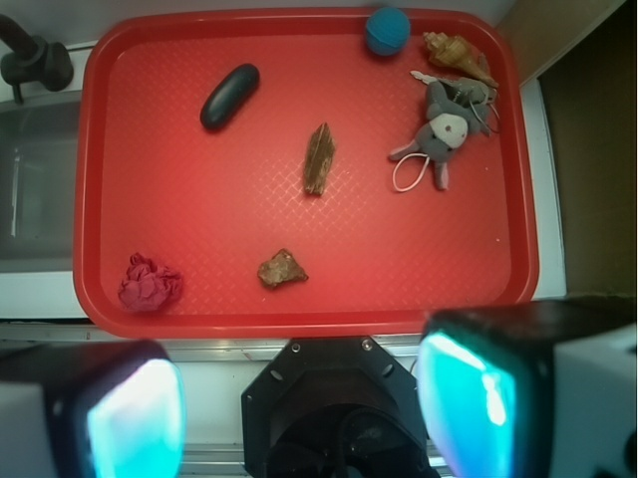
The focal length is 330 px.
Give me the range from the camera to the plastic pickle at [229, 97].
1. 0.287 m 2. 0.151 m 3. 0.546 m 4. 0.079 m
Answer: 1. 0.287 m
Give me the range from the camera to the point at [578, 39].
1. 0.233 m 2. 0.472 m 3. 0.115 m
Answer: 1. 0.233 m
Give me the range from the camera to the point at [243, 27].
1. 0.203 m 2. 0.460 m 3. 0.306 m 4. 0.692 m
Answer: 3. 0.306 m
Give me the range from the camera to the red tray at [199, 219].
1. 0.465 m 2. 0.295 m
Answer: 2. 0.295 m
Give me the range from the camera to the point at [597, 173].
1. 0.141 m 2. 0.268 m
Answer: 2. 0.268 m
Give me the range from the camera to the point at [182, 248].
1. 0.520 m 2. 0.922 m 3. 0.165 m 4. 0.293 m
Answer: 4. 0.293 m
